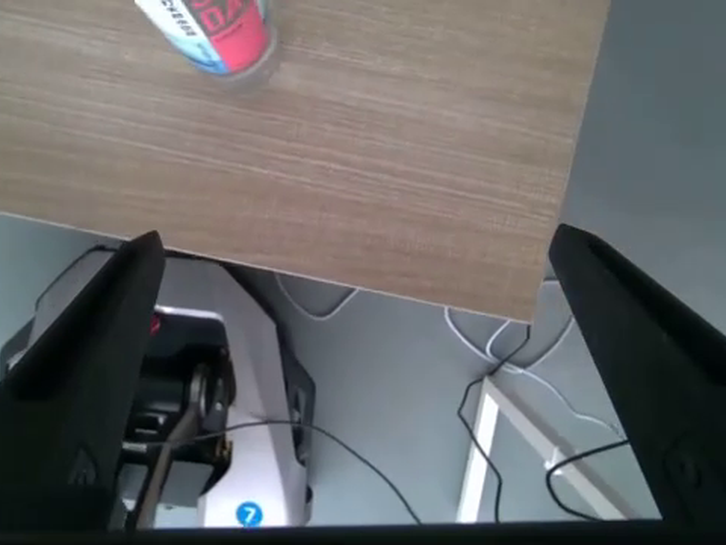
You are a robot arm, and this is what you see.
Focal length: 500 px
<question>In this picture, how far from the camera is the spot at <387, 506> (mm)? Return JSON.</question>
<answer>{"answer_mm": 1108}</answer>
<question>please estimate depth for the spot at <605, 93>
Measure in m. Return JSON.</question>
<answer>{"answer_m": 1.06}</answer>
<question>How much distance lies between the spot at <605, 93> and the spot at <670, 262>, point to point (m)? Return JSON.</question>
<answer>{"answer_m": 0.39}</answer>
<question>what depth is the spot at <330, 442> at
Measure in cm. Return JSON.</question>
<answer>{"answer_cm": 109}</answer>
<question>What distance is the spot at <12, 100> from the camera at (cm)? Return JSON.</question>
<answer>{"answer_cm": 32}</answer>
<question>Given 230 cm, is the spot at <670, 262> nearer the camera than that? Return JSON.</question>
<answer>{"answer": true}</answer>
